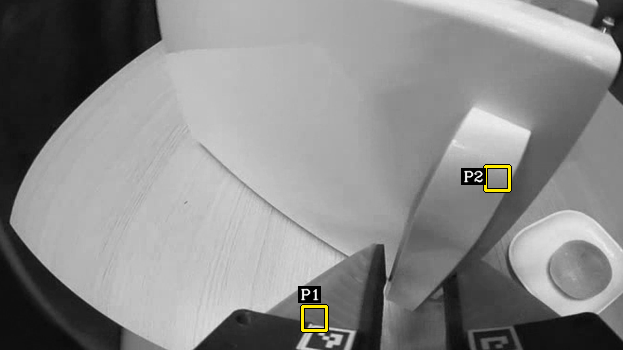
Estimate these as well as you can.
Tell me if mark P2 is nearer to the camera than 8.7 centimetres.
Yes.
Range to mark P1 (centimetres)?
~9 centimetres.
